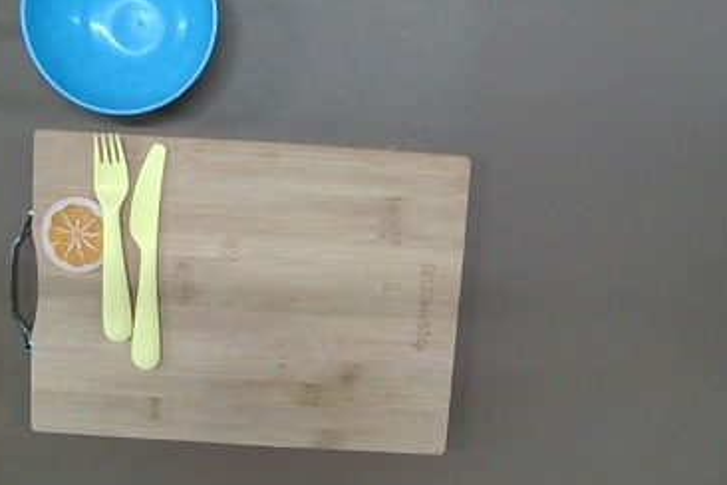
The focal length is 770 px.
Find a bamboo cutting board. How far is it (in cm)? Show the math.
Location: (310, 261)
Opposite edges: (38, 280), (458, 305)
Span in pixels = √((458 - 38)² + (305 - 280)²) = 421 px
True span ≈ 32.3 cm
Depth = focal length · true span / span in pixels = 770 · 32.3 / 421 = 59.1 cm
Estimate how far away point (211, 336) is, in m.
0.596
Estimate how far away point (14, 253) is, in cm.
59.1
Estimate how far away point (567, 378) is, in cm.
62.0
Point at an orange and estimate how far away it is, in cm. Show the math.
Location: (72, 221)
Opposite edges: (71, 197), (71, 271)
Span in pixels = 271 - 197 = 74 px
True span ≈ 5.6 cm
Depth = focal length · true span / span in pixels = 770 · 5.6 / 74 = 58.3 cm
